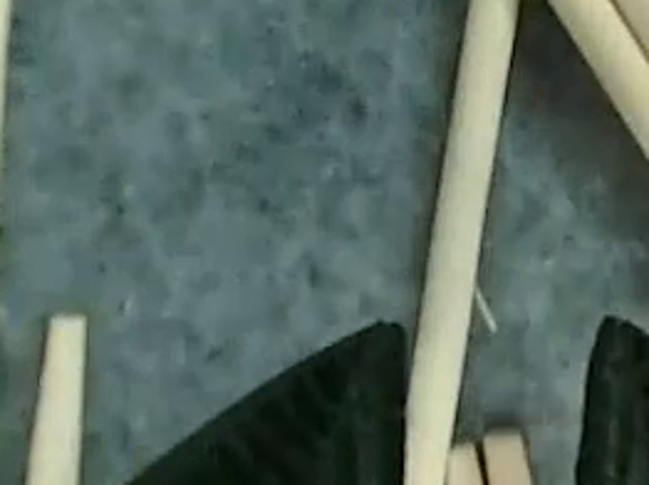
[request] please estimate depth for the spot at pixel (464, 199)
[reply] It's 128mm away.
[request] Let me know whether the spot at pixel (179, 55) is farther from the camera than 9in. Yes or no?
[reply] no
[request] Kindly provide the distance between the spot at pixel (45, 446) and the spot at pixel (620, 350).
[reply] Best guess: 66mm.
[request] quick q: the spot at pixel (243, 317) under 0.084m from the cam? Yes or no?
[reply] no
